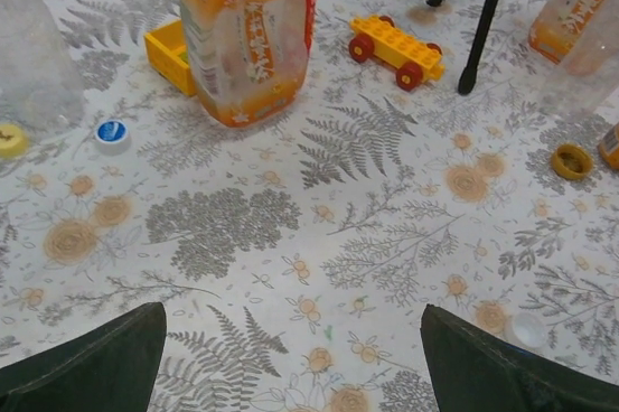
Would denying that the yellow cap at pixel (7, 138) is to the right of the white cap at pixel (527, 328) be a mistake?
no

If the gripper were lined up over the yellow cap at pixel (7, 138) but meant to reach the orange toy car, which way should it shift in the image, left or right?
right

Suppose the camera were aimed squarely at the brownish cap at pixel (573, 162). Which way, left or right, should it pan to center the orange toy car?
left

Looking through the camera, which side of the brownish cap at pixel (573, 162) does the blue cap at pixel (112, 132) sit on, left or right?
left

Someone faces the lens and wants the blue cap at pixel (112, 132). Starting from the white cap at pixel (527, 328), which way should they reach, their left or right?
right

